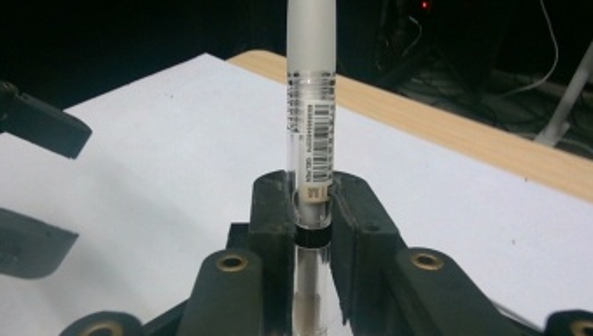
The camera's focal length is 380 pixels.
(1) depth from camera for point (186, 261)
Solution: I'd say 250 mm.
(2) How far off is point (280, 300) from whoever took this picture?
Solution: I'd estimate 77 mm.
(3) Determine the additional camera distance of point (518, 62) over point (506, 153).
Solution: It's 1253 mm farther away.
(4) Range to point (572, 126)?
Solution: I'd say 1502 mm.
